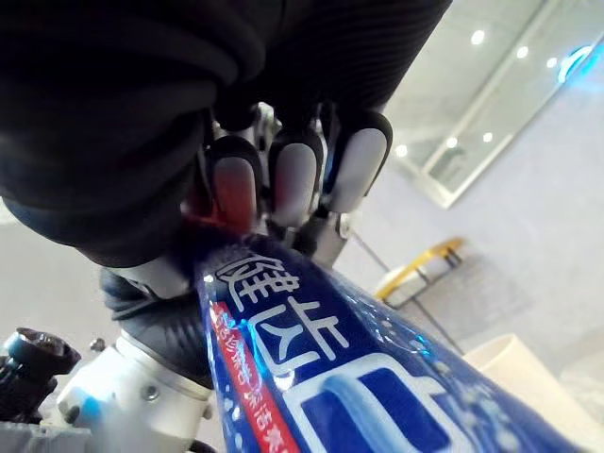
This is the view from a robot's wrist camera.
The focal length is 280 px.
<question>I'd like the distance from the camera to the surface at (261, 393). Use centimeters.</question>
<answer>Around 7.0cm.</answer>
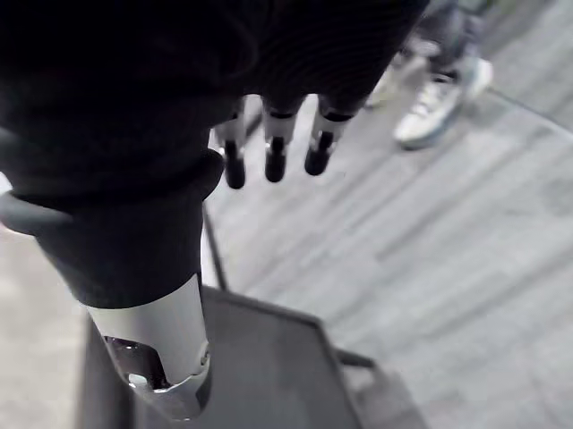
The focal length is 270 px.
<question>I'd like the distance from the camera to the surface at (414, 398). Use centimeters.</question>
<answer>Around 50.5cm.</answer>
